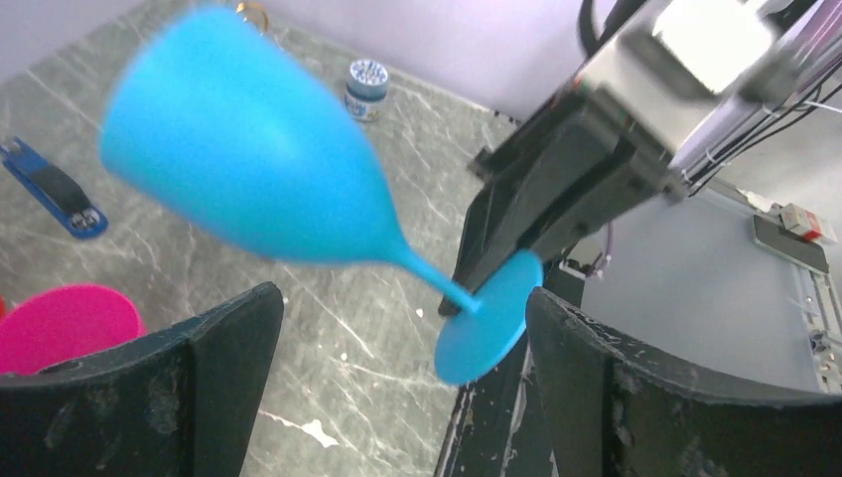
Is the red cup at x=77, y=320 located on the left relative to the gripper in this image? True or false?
True.
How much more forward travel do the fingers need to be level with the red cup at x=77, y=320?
Approximately 6.9 cm.
